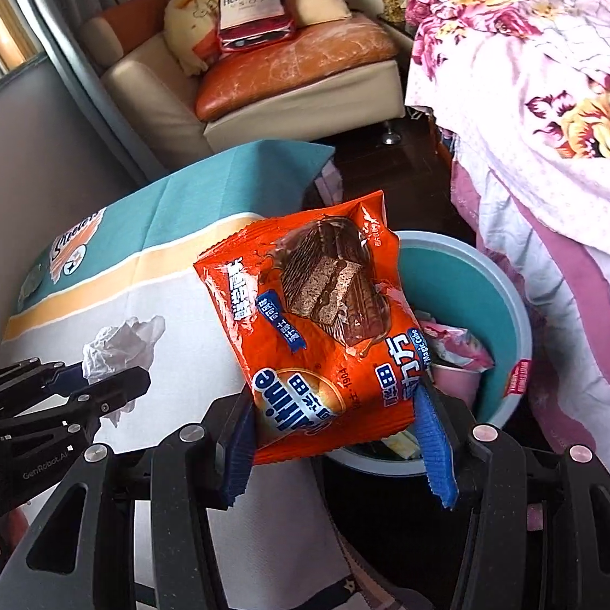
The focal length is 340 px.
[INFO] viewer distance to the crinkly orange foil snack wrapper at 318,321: 11 cm
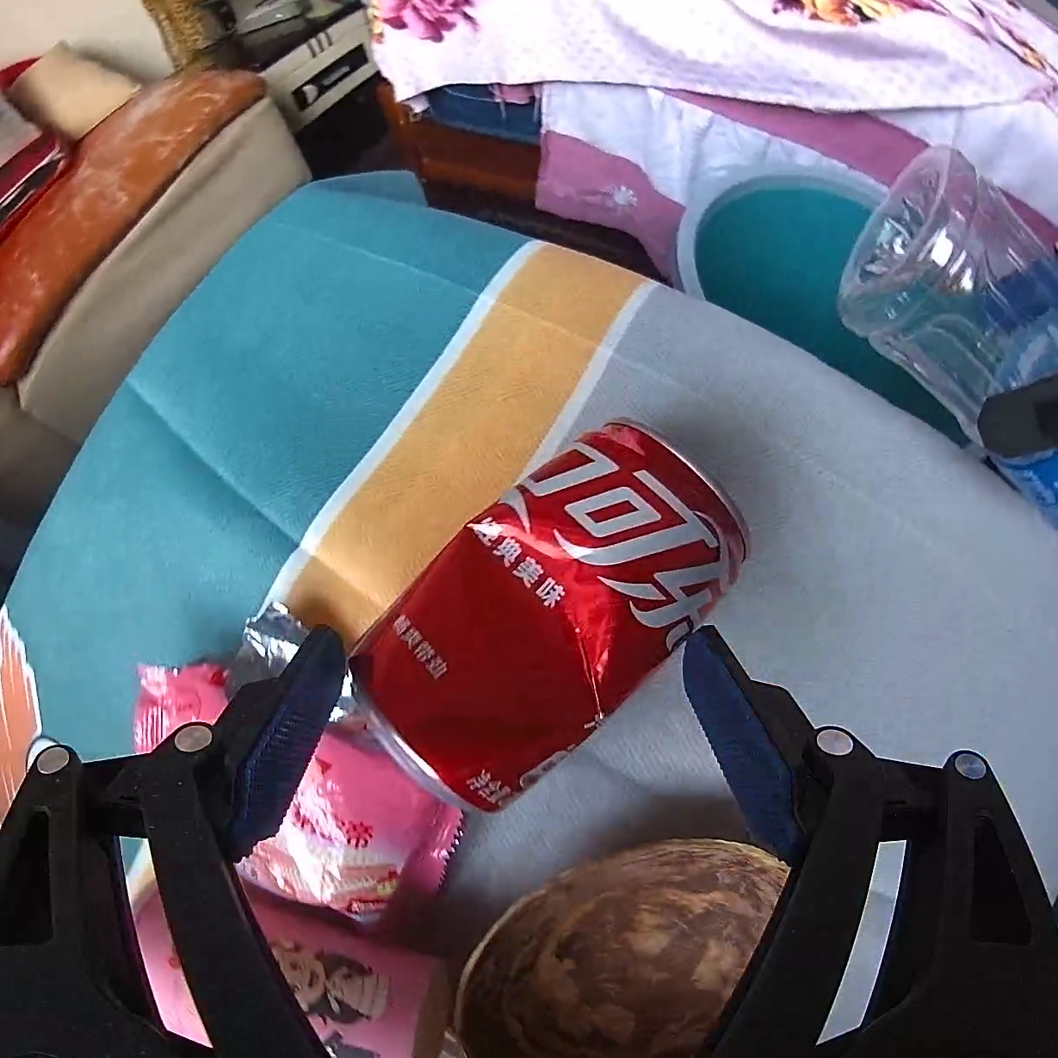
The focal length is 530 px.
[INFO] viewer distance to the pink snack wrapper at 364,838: 11 cm
